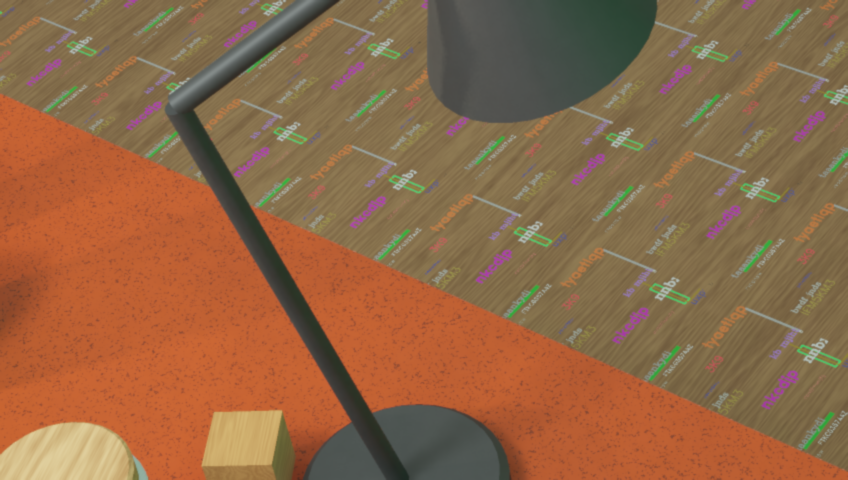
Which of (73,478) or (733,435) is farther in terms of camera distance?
(733,435)

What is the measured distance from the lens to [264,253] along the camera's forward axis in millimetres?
1023

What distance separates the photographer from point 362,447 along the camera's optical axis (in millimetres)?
1179

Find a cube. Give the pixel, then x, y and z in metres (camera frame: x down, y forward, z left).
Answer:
(249,447), at (0.114, 1.162, 0.096)

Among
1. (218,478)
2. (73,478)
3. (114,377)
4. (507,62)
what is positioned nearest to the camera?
(507,62)

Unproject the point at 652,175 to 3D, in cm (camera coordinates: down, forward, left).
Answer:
(-7.7, 251.1, -27.1)

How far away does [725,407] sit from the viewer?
7.317 feet

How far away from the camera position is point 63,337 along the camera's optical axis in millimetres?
1306

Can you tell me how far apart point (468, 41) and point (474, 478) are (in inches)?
12.03

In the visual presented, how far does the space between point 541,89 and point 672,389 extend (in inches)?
53.62

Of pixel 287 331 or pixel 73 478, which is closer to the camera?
pixel 73 478

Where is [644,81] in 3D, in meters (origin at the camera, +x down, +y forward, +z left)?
(-0.198, 2.640, -0.275)

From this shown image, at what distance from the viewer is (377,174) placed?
101.90 inches

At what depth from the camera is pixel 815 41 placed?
2.646 m

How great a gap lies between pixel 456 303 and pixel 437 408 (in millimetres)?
102

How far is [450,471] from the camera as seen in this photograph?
3.793ft

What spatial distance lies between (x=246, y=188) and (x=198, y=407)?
1373 mm

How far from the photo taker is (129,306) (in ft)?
4.323
